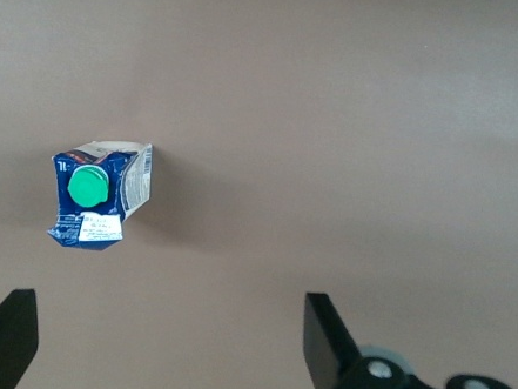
How far are the gripper fingertips from the milk at <99, 195>? I need it in mm. Answer in JSON. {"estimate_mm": 215}
